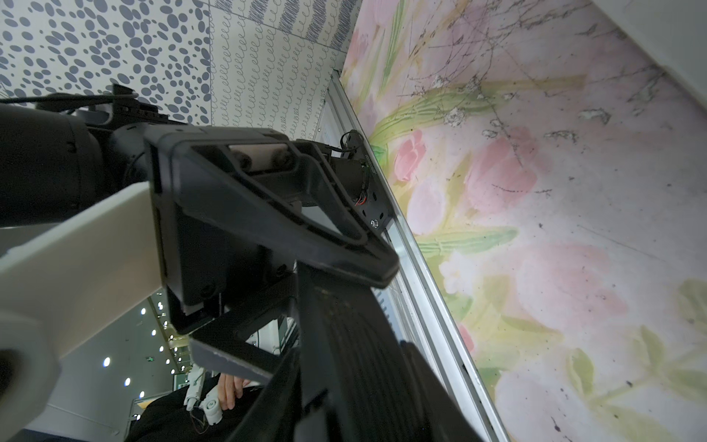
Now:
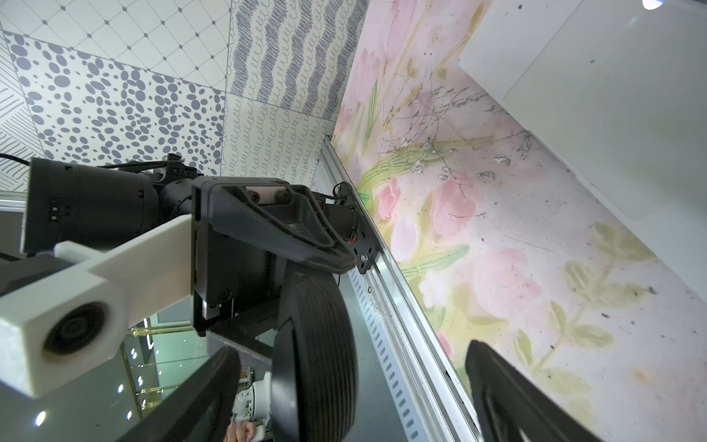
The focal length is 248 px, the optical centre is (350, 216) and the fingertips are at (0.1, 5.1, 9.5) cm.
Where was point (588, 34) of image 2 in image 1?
out of view
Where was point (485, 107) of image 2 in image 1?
[578, 28]
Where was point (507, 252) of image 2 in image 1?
[578, 248]
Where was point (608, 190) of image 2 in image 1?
out of view
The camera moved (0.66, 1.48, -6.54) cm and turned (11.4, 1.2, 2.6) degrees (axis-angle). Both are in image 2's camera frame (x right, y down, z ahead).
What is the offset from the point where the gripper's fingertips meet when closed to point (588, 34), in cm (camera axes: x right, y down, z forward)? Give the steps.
Match in image 1: out of view, so can't triangulate
Depth ≈ 17.7 cm
Right of the camera ≈ 17.2 cm
Down from the camera ≈ -12.1 cm
From the fingertips = (right, down, depth) − fingertips = (17.2, -12.1, 17.7) − (0.1, 5.1, 9.5) = (17.1, -17.2, 8.2) cm
Would the fingertips close on that exact spot? no
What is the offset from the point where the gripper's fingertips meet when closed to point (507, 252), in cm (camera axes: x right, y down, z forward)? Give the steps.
Match in image 1: (578, 248)
Lens distortion: small
Without the rotation = (578, 248) rotated by (-11.4, -1.2, -2.6) degrees = (580, 288)
Disparity in x = 580 − 507 = 73 px
Pixels from centre = 580 − 350 = 230 px
Depth = (focal length × move right − pixels from centre × move ahead) ÷ disparity = (248 × 0.66 − 230 × (-6.54)) ÷ 73 = (163.68 − (-1504.2)) ÷ 73 = 1667.88 ÷ 73 = 22.8 cm
Right of the camera ≈ 14.6 cm
Down from the camera ≈ 3.1 cm
From the fingertips = (right, down, depth) − fingertips = (14.6, 3.1, 22.8) − (0.1, 5.1, 9.5) = (14.5, -2.0, 13.3) cm
Would the fingertips close on that exact spot? no
